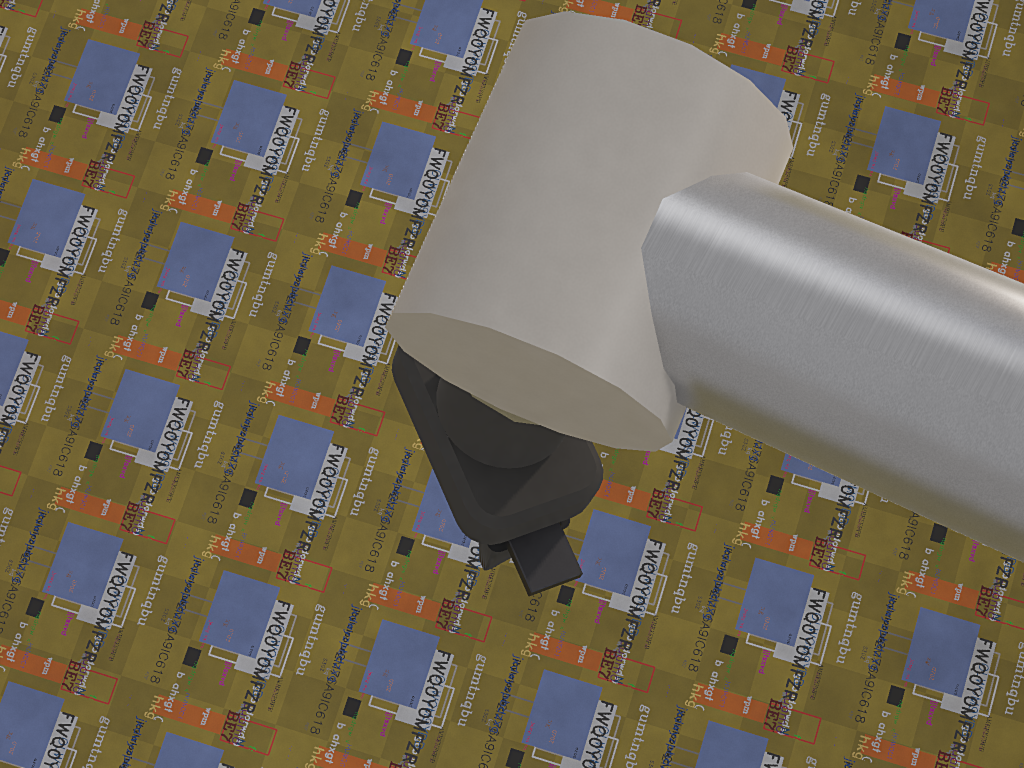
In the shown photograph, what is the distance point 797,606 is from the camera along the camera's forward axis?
72.76 inches

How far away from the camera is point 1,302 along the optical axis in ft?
6.412

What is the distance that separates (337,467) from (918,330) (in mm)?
1357

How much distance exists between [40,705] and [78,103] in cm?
58.9

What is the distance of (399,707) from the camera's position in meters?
1.838

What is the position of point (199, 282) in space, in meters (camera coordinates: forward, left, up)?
(1.952, 0.299, 0.097)

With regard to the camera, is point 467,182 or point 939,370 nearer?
point 939,370

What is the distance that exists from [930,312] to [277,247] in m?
1.431

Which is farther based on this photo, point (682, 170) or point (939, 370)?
point (682, 170)

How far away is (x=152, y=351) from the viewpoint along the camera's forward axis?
6.350 ft

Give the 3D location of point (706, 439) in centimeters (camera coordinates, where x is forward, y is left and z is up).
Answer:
(189.2, -18.0, -5.1)

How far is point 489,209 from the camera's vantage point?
2.006 feet

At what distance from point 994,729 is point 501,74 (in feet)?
4.300

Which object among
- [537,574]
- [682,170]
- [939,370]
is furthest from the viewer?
[537,574]

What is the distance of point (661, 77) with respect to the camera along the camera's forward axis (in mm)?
613

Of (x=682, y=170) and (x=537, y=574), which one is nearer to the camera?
(x=682, y=170)

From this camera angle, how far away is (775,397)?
0.592 metres

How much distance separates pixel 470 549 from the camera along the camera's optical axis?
6.146 ft

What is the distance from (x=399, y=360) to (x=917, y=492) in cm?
25.8

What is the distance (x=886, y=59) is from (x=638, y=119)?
4.705 feet

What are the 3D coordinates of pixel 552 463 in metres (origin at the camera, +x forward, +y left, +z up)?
(0.772, -0.015, -0.030)

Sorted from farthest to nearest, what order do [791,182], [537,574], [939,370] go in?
[791,182], [537,574], [939,370]

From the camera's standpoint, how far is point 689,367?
60.5 cm
